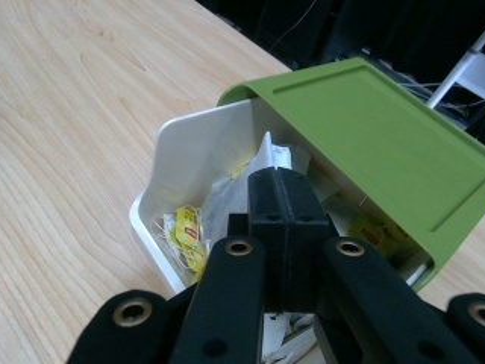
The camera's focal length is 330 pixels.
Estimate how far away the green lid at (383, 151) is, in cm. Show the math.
True size ≈ 13.6 cm
Edge pixels: (297, 71), (469, 231)
Size in pixels = √((469 − 297)² + (231 − 71)²) = 235 px
Distance from the camera = focal length × true size ÷ size in pixels = 330 × 13.6 ÷ 235 = 19.1 cm
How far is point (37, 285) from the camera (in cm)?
21.6
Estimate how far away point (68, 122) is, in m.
0.32
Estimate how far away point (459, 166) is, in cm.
20.0
